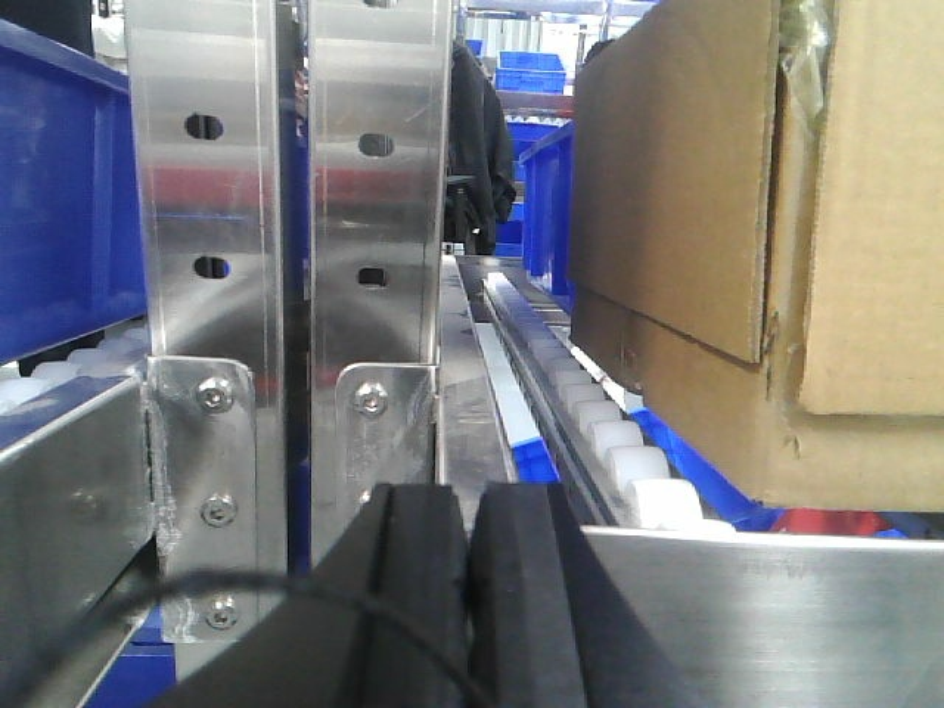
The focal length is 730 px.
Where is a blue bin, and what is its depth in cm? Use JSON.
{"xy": [61, 191], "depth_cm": 46.1}
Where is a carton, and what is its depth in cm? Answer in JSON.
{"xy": [710, 191], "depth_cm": 29.4}
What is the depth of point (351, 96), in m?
0.256
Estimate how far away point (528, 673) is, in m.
0.072
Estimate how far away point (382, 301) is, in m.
0.281
